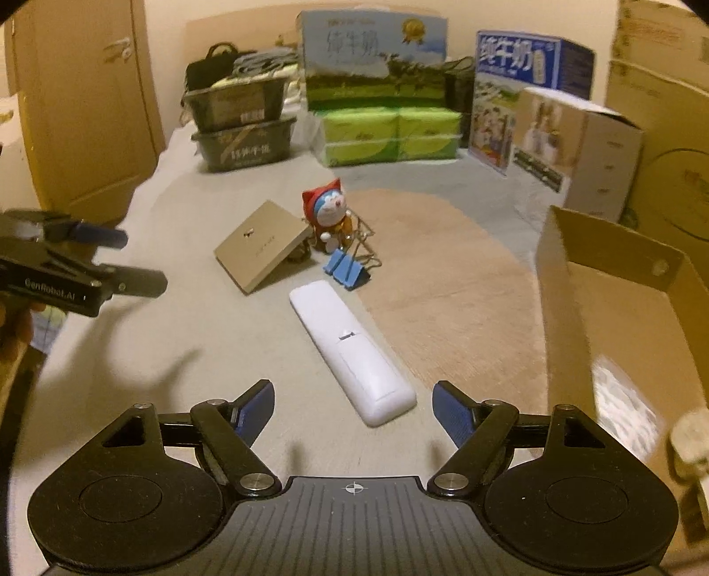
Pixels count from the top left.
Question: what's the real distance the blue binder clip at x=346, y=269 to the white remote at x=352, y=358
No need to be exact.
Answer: 4 in

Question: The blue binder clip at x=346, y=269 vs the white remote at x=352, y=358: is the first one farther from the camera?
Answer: Yes.

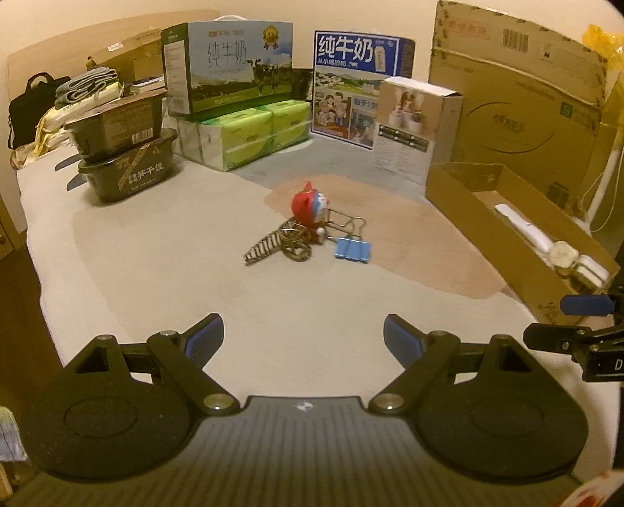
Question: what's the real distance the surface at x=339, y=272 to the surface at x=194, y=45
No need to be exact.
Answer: 18 in

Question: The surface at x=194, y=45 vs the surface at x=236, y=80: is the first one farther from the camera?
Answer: No.

